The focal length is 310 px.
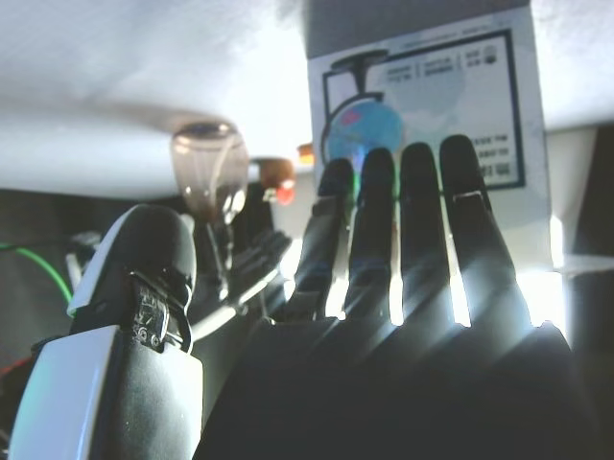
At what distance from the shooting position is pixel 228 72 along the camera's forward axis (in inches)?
9.43

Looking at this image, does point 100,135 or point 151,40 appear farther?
point 100,135

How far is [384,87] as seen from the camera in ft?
0.67

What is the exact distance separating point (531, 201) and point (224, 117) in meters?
0.28

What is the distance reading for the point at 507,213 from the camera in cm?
18.0

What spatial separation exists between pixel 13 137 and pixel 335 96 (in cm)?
38.9

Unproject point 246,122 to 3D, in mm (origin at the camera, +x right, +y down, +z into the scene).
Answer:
(-85, -126, 335)

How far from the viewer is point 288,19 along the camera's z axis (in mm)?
186

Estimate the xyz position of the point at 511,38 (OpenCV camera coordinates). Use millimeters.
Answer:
(109, -117, 179)

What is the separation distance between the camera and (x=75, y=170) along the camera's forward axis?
499 millimetres

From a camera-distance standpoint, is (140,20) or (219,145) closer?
(140,20)

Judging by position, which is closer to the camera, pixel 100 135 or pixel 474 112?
pixel 474 112

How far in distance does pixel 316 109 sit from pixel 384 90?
48 mm

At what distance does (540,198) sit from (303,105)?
0.22m

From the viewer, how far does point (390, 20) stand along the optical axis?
0.19 metres

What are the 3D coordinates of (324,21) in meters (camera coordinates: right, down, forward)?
(0.000, -0.132, 0.187)

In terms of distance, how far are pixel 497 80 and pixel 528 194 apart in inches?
2.72

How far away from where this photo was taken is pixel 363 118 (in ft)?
0.69

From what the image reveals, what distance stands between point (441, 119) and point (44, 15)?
0.24 meters

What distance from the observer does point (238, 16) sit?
0.18 metres

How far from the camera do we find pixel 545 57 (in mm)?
226
